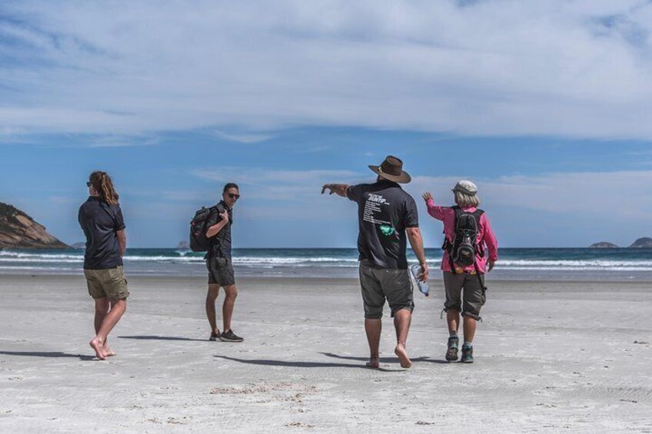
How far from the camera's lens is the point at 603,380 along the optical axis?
683cm

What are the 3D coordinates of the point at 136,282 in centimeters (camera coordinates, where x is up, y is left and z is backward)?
(-186, 540, -2347)

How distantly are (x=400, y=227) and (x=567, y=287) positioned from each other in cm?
1506

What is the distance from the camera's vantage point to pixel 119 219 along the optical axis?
7930 millimetres

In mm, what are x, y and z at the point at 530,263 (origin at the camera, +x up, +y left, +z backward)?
(-2812, -12444, -50188)

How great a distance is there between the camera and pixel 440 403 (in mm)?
5836

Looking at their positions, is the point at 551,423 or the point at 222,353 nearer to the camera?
the point at 551,423

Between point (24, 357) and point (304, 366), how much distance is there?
110 inches

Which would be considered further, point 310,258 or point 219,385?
point 310,258

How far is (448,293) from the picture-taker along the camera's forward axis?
25.7 ft

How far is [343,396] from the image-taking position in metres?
6.10

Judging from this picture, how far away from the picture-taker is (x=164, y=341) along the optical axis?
9.54 m

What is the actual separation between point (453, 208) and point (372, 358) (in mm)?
1610

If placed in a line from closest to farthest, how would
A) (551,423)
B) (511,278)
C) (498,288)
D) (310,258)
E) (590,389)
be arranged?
(551,423)
(590,389)
(498,288)
(511,278)
(310,258)

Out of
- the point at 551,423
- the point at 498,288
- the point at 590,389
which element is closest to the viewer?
the point at 551,423

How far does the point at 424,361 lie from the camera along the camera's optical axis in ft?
26.2

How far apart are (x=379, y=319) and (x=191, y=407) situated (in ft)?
7.88

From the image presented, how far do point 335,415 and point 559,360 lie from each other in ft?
11.2

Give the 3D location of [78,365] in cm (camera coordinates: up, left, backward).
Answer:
(-137, 228, -760)

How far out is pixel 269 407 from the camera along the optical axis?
18.4 feet

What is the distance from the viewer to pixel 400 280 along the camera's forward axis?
24.0 feet

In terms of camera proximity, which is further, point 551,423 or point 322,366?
point 322,366

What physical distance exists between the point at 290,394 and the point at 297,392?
0.12 meters
